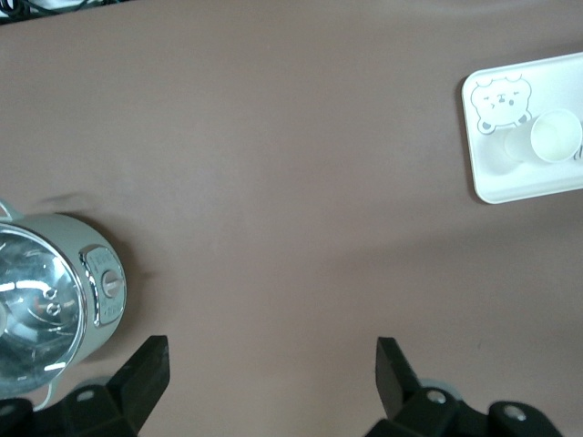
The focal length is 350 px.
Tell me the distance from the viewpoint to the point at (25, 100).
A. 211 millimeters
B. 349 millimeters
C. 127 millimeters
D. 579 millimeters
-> D
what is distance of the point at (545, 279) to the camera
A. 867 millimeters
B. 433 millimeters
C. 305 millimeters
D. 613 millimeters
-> D
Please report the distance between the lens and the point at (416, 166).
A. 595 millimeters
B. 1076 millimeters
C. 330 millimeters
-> A
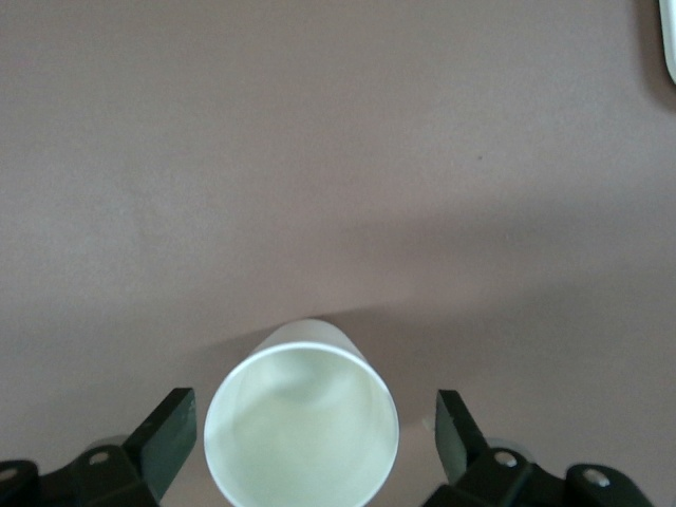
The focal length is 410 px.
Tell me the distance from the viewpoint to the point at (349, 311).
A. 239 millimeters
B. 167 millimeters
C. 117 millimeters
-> A
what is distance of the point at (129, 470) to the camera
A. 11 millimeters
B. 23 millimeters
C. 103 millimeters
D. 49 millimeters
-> C
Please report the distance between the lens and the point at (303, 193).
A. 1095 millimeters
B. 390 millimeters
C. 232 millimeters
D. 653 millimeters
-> C
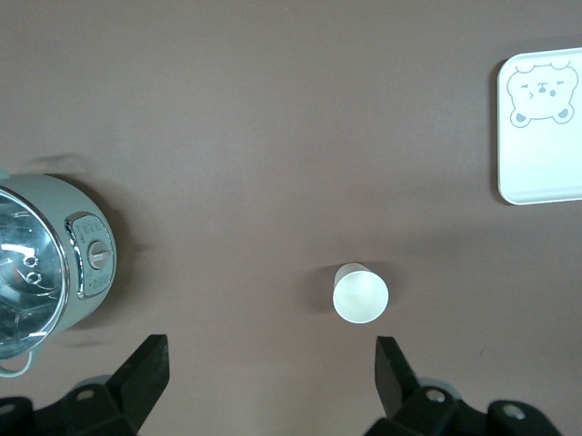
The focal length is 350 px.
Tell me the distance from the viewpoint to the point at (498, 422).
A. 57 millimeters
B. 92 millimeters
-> B
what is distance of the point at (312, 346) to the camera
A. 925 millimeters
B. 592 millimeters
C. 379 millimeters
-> B
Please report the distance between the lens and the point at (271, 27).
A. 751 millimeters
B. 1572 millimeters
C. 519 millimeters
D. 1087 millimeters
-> C
